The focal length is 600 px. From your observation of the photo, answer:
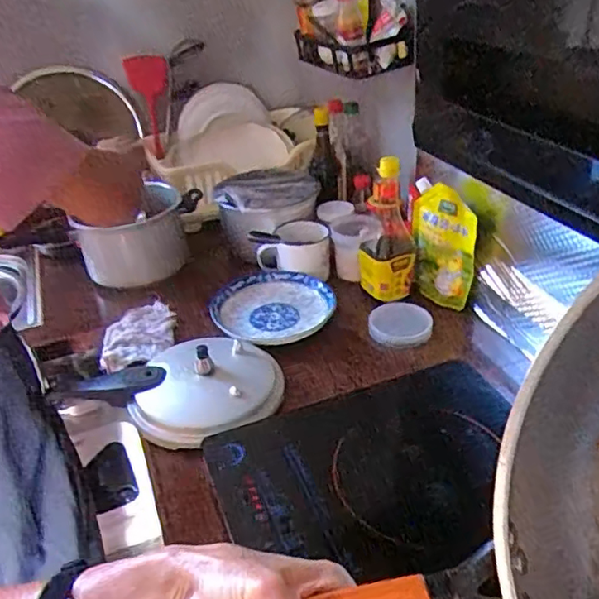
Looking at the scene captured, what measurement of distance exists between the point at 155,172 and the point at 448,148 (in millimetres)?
618

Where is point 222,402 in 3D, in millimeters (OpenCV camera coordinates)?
(-105, 139, 807)

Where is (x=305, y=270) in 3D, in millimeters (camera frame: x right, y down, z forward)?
(12, -53, 1106)

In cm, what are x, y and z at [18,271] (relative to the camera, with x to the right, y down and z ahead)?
(-59.2, -5.8, 125.6)

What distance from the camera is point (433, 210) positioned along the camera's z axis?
102.2 centimetres

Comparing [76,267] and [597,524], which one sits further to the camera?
[76,267]

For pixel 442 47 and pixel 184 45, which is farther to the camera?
pixel 184 45

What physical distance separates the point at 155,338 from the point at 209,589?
703mm

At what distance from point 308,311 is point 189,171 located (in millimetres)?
447

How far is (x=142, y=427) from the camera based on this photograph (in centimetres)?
80.4

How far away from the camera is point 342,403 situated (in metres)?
0.778

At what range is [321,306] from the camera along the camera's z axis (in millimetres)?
1011

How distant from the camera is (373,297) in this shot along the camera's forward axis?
3.497ft

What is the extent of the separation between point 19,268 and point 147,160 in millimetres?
355

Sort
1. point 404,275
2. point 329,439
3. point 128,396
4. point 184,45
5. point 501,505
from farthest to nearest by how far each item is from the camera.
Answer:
1. point 184,45
2. point 404,275
3. point 128,396
4. point 329,439
5. point 501,505

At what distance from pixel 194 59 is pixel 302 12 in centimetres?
40.4

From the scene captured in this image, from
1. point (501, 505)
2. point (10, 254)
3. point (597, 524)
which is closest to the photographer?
point (501, 505)

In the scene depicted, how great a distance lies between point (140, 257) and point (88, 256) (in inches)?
3.59

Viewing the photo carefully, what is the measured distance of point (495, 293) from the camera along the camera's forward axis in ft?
3.292

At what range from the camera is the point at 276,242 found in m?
1.057

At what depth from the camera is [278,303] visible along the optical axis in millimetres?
1054

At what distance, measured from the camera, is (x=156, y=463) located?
785mm
